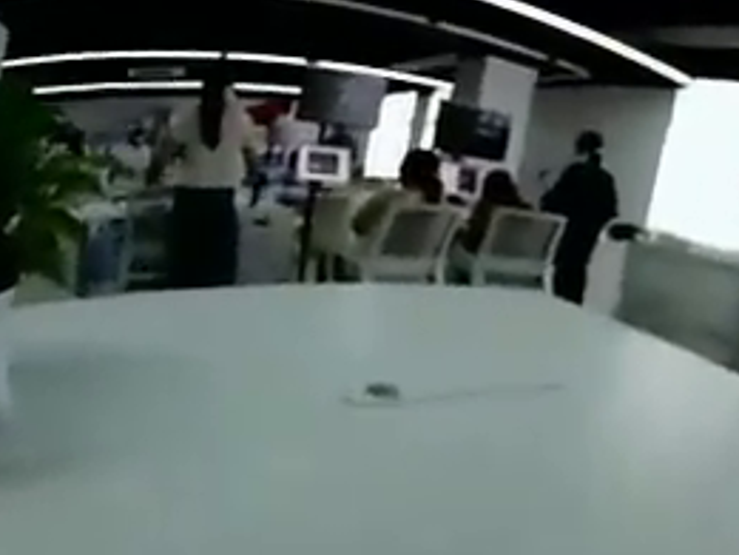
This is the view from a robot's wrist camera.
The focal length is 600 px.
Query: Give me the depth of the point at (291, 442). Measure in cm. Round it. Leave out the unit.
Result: 52
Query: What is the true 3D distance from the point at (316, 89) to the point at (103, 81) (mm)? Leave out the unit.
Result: 4222
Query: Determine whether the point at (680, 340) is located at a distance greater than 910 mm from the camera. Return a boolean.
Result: True
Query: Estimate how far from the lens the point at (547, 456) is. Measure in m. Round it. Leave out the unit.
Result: 0.52
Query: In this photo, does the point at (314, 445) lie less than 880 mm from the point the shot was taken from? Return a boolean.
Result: True
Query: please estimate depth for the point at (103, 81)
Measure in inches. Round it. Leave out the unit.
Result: 246
